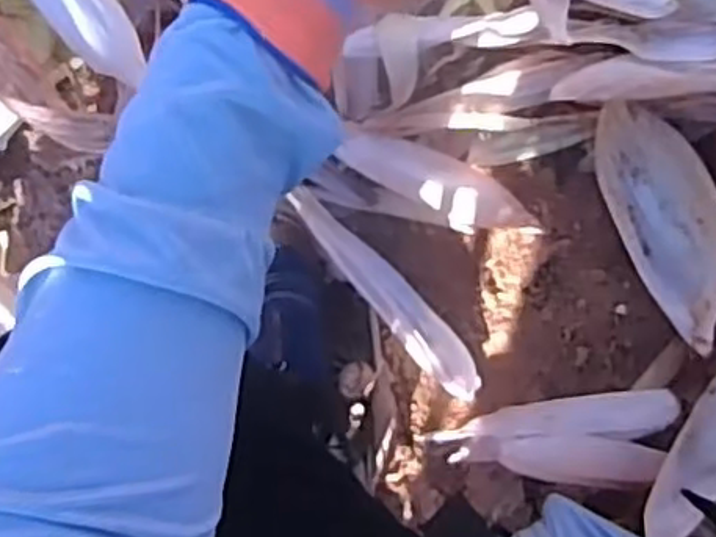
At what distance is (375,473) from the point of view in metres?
0.797

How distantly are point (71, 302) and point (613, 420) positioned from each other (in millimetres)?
541

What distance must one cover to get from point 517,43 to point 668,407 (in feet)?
1.043

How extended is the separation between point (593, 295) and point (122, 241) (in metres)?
0.522

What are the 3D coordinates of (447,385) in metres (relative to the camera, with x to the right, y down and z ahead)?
(0.076, 0.101, 0.791)

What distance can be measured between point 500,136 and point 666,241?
0.158 m

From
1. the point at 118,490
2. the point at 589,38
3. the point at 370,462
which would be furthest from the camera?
the point at 370,462

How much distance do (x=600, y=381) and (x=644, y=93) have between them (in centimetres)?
23.3

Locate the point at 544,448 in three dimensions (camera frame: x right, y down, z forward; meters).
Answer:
(0.152, 0.147, 0.754)

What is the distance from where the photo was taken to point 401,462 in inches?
31.83

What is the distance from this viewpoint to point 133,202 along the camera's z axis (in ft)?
1.041

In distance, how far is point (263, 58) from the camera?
32.3 cm

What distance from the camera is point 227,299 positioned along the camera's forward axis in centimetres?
33.3

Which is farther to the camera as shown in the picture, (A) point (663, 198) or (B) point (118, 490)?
(A) point (663, 198)

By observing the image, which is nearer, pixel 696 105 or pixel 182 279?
pixel 182 279

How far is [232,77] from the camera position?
318 mm

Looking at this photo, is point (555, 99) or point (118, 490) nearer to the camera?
point (118, 490)

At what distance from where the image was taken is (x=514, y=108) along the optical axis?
75.4cm

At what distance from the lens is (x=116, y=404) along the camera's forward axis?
319 mm

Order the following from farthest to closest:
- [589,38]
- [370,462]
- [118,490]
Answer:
[370,462], [589,38], [118,490]

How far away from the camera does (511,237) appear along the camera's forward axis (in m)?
0.769

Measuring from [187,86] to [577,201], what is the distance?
0.498 metres

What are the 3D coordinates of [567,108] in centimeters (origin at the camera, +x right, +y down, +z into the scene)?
(16.7, -12.6, 74.1)
